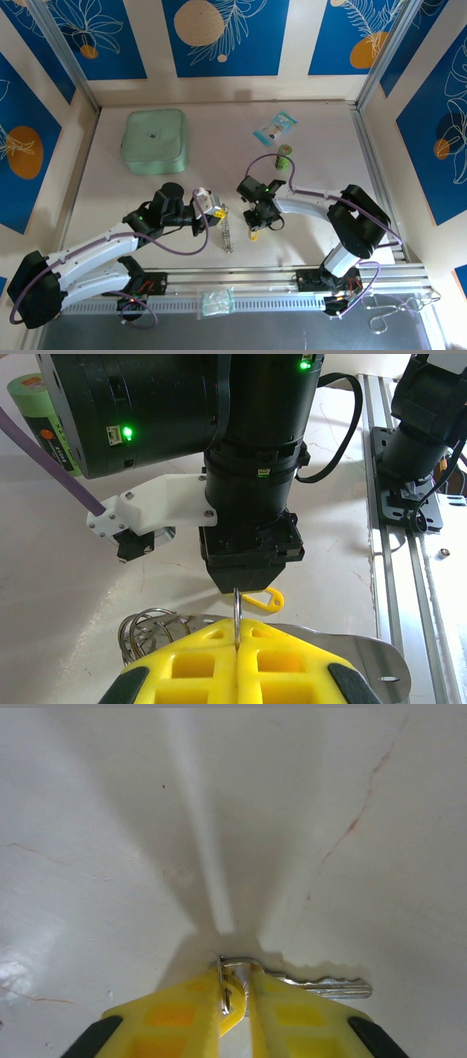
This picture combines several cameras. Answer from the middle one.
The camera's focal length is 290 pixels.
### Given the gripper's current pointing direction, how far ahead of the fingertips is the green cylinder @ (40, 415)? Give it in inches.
9.8

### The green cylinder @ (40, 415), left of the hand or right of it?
left

